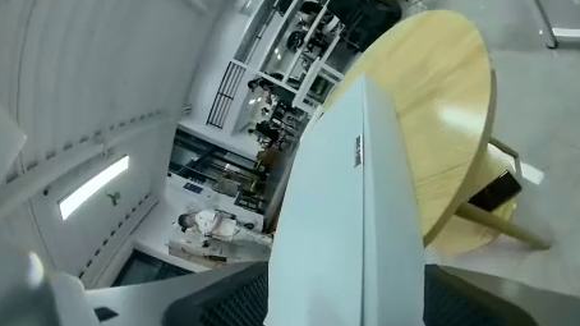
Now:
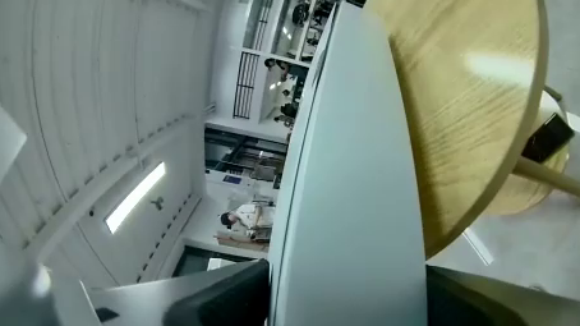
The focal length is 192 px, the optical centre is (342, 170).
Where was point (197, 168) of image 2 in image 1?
[160, 168]
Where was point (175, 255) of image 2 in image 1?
[122, 256]
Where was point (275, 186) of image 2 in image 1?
[237, 202]
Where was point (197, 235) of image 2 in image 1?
[147, 240]
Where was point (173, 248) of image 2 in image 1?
[120, 249]
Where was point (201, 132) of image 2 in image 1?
[172, 132]
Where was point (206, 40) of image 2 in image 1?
[199, 42]
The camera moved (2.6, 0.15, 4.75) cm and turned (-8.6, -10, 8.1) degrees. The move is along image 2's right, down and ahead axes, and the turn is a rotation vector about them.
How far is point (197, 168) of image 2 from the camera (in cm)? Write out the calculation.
Same point in image 1: (160, 168)
Lens distortion: too large to triangulate
Estimated depth ≈ 374.6 cm
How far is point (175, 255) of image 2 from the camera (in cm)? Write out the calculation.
Same point in image 1: (122, 256)
Lens distortion: too large to triangulate
Estimated depth ≈ 283.5 cm
